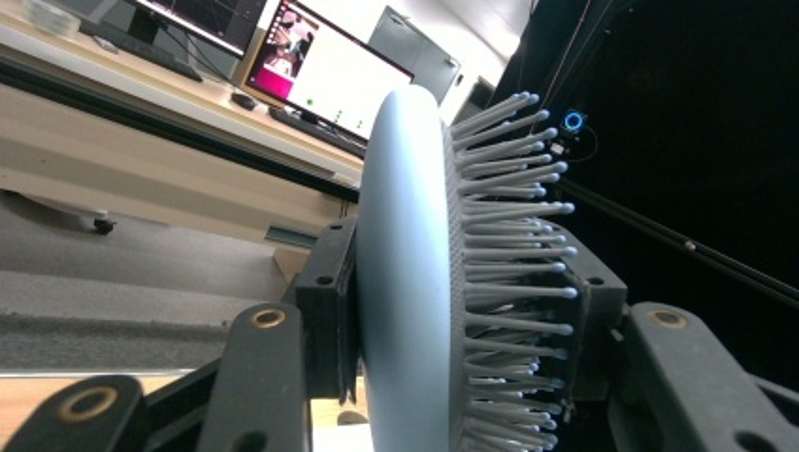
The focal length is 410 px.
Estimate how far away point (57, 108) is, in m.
1.020
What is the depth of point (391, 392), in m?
0.075
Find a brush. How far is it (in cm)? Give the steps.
Location: (462, 249)
Endpoints: (357, 270), (564, 266)
Span in pixels = √((564 - 357)² + (270 - 266)²) = 207 px
Real span ≈ 4.3 cm
Depth = focal length × real span / span in pixels = 410 × 4.3 / 207 = 8.5 cm
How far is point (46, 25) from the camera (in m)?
0.934
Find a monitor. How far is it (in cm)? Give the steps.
Location: (317, 72)
Endpoints: (308, 112), (348, 35)
Span in pixels = √((348 - 308)² + (112 - 35)²) = 87 px
Real span ≈ 33.9 cm
Depth = focal length × real span / span in pixels = 410 × 33.9 / 87 = 159.8 cm
